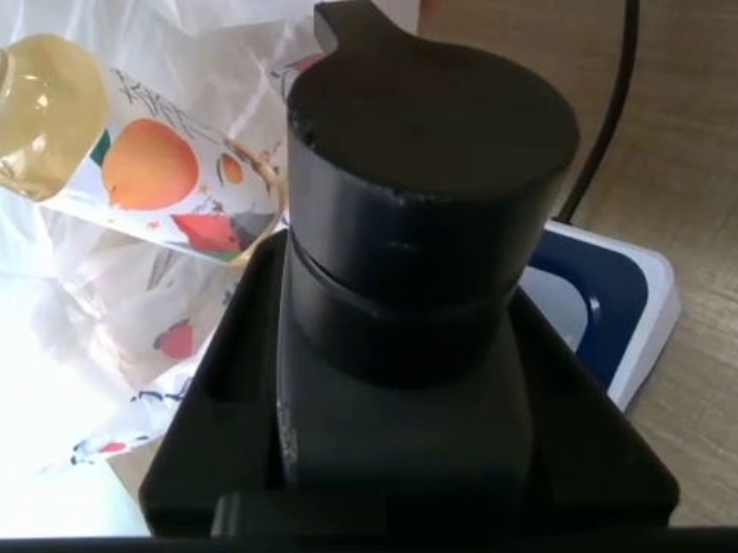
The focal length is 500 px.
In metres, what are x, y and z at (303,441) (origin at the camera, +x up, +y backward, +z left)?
(-0.023, -0.068, 0.009)

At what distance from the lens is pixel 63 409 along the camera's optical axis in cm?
26.4

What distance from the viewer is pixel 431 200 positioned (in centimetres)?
5.3

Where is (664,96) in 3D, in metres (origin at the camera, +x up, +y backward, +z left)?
(0.072, -0.209, -0.117)

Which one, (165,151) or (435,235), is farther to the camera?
(165,151)

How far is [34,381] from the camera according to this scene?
0.897 feet

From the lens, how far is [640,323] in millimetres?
143

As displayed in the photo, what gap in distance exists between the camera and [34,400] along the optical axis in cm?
26.5

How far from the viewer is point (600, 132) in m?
0.22

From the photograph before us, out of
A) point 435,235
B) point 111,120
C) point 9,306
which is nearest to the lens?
point 435,235

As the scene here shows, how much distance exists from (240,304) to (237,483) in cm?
3.9

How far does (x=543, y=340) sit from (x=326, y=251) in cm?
5.0

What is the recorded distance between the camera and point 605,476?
73mm

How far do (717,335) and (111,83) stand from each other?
0.799 ft

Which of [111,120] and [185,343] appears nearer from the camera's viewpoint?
[111,120]

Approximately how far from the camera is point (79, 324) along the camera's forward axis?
0.30m

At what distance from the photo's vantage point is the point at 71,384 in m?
0.28

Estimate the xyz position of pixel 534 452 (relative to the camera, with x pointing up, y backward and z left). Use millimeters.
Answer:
(-26, -76, -24)

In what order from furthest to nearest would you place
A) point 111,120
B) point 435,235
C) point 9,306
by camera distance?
point 9,306
point 111,120
point 435,235

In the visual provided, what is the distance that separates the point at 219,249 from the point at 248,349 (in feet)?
0.61

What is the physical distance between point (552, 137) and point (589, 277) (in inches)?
3.73

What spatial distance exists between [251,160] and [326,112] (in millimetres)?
215
